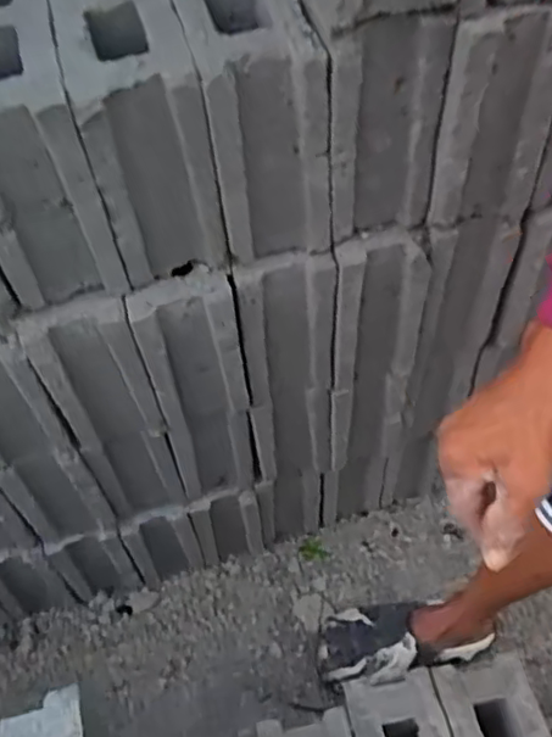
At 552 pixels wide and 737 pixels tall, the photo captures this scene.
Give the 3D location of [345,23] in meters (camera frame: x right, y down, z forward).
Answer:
(0.049, -0.243, 0.503)

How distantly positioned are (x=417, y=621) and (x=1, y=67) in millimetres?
828

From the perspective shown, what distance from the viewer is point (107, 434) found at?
2.566 ft

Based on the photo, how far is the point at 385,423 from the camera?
0.904 m

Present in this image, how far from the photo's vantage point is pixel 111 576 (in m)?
1.066

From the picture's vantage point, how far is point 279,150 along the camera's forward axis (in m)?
0.587

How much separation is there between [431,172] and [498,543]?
13.59 inches

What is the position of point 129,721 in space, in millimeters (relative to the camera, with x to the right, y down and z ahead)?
(-205, 496, 981)

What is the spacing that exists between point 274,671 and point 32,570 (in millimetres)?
373

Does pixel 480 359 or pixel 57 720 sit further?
pixel 480 359

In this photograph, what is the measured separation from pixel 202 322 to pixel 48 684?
66.0 centimetres

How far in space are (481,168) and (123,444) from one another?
0.478 meters

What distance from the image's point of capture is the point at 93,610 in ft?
3.533

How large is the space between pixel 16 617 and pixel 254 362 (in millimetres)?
616

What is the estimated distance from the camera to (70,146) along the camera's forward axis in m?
0.522

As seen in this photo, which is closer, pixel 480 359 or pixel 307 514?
pixel 480 359

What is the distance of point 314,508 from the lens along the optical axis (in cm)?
108.5

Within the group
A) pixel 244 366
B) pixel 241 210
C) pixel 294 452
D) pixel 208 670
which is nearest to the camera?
pixel 241 210

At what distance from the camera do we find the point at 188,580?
3.615ft

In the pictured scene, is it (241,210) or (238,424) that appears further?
(238,424)

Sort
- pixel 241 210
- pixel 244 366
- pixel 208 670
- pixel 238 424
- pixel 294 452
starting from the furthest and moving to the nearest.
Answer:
pixel 208 670 > pixel 294 452 > pixel 238 424 > pixel 244 366 > pixel 241 210

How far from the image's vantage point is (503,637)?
1033 mm

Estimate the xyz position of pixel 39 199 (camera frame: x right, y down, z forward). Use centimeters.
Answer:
(-18.6, -13.3, 56.2)
